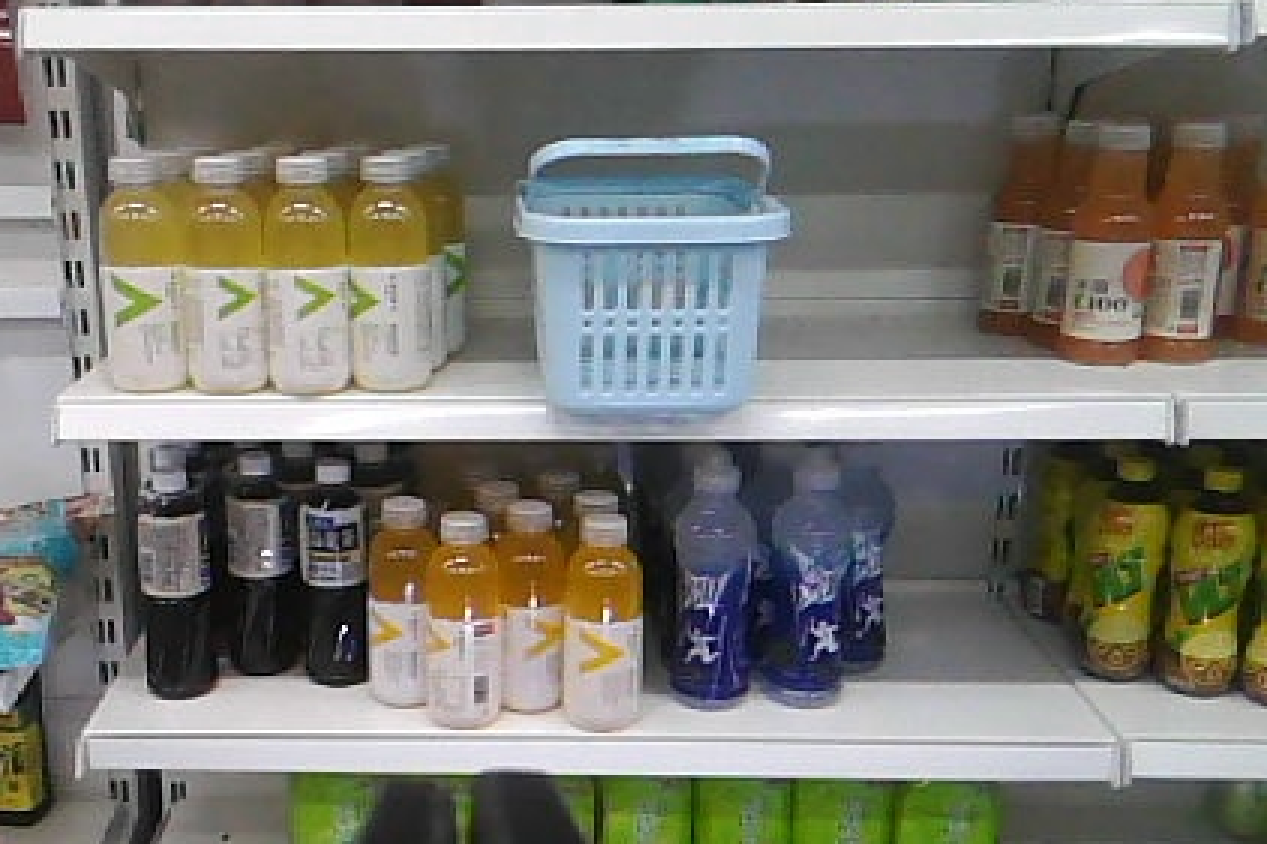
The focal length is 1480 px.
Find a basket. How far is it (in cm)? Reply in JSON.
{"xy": [650, 268], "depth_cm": 106.8}
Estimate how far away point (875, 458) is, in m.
1.532
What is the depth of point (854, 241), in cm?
146.8
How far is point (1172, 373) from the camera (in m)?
1.234
